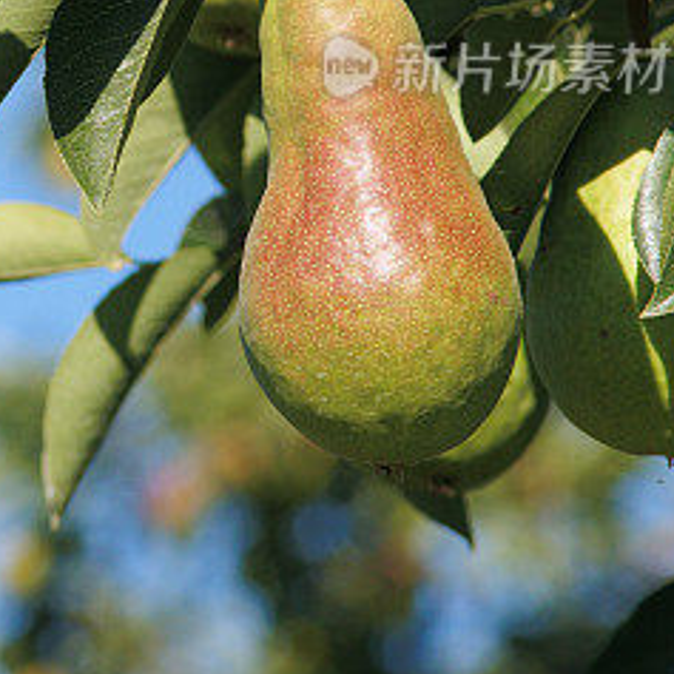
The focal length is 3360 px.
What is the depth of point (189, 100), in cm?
69.9
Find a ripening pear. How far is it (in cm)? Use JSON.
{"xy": [365, 226], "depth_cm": 55.4}
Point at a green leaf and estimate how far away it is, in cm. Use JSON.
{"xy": [126, 351], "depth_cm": 71.5}
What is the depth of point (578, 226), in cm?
61.1
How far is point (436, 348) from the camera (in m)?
0.545
